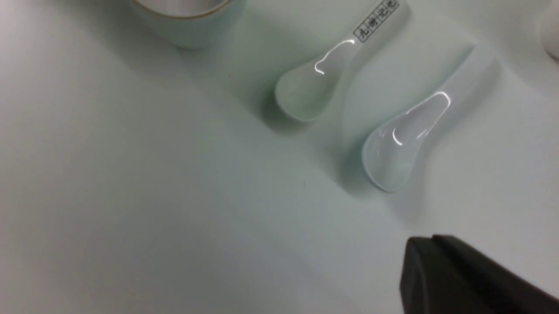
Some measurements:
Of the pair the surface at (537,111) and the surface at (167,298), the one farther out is the surface at (537,111).
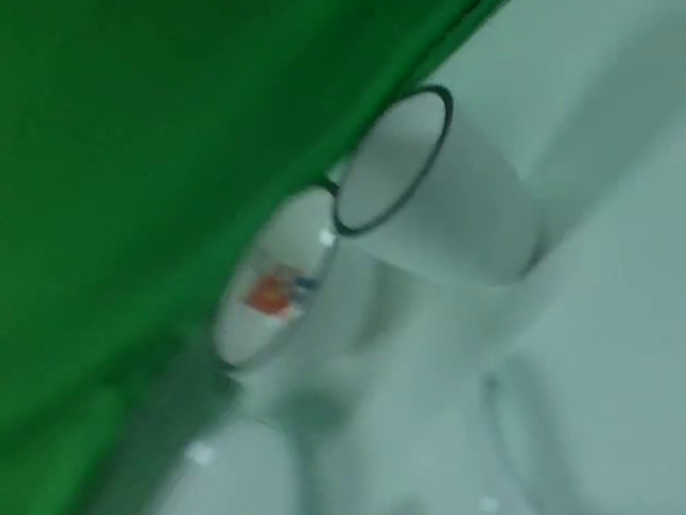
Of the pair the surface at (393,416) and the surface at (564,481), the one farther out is the surface at (393,416).
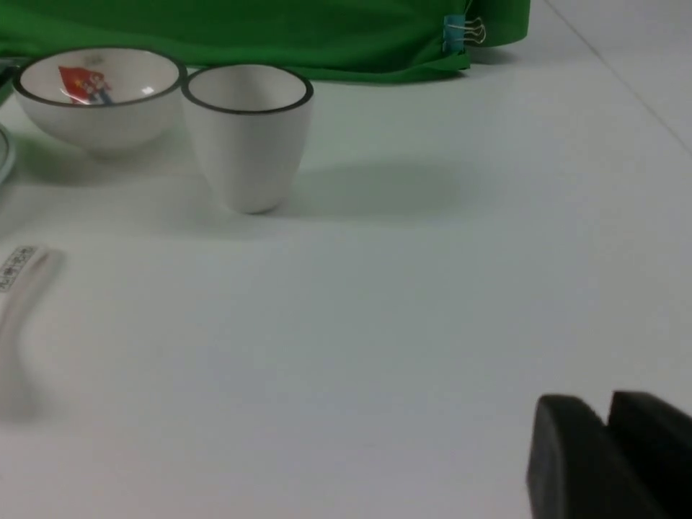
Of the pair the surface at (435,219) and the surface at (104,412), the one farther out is the surface at (435,219).
